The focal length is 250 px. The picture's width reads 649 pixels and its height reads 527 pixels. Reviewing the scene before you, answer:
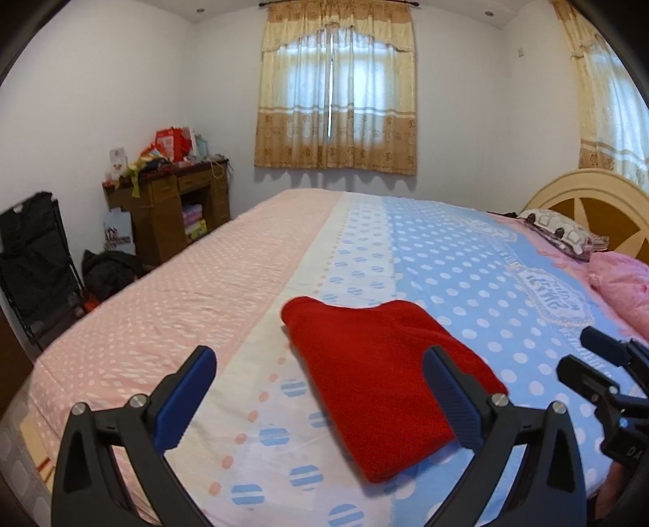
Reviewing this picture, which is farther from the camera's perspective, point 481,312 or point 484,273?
point 484,273

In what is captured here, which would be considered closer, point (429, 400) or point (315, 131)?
point (429, 400)

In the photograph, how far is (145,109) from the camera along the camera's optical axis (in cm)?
139.1

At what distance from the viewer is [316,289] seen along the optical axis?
0.480 meters

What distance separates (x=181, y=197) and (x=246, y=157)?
761 mm

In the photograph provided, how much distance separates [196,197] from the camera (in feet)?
6.507

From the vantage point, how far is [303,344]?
29.1 centimetres

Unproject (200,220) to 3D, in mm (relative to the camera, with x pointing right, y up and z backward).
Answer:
(-1025, 494, -1984)

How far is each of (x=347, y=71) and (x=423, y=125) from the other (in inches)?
32.50

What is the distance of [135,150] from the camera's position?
1.459m

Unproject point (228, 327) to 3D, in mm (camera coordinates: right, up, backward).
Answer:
(-134, -78, -356)

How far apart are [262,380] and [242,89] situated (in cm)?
255.7

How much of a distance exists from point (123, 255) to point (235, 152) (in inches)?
57.20

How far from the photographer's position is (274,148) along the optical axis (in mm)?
2037

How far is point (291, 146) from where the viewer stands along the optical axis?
2007 millimetres

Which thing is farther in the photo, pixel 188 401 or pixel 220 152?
pixel 220 152

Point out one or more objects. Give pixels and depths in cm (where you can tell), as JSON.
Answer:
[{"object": "dotted bedspread", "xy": [202, 292], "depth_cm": 43.0}, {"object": "red cloth", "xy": [377, 377], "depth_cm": 23.2}, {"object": "patterned pillow", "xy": [559, 231]}, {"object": "pink blanket", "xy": [625, 283]}]

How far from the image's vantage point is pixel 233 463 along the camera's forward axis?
17.1 centimetres
